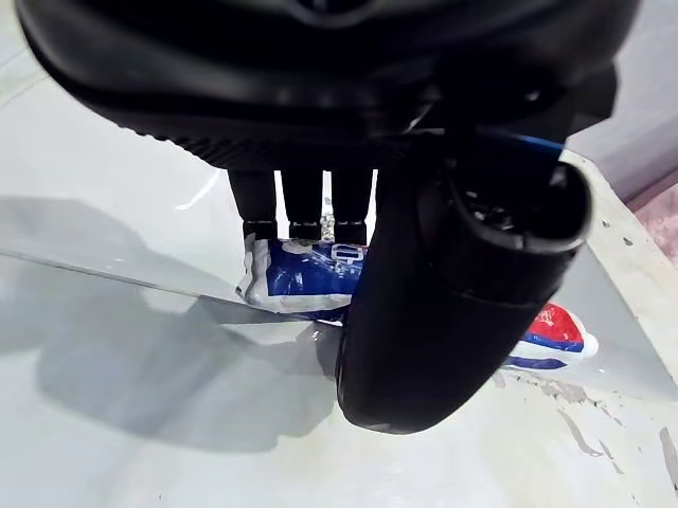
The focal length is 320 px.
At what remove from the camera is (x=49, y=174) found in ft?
0.539

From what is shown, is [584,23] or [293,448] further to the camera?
[293,448]

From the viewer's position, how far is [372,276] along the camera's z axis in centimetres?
6.7

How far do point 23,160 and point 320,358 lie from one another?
0.181m

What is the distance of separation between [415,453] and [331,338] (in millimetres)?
61

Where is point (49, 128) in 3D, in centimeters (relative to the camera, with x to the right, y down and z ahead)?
(-17.4, -8.1, 18.3)

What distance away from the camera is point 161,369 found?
121mm

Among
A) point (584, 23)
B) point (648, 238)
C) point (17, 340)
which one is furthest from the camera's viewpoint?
point (648, 238)

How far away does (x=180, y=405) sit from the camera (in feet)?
0.383

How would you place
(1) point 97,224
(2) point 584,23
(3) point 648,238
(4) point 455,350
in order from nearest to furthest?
(2) point 584,23 → (4) point 455,350 → (1) point 97,224 → (3) point 648,238

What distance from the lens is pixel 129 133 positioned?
0.213m

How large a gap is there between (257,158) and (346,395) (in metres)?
0.065

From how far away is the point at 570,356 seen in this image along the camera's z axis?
0.167 m

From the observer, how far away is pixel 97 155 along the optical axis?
19.0 centimetres

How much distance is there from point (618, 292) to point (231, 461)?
359mm

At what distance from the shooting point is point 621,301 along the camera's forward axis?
0.990 ft

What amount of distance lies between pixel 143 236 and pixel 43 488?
11.0 cm

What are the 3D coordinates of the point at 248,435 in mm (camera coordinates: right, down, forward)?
(-38, 61, 119)

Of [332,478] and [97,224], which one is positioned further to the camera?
[97,224]

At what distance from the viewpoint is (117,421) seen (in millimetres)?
108

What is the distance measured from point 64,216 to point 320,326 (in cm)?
13.3

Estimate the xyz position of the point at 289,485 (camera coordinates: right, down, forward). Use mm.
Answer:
(-22, 77, 116)

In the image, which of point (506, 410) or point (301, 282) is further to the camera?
point (506, 410)
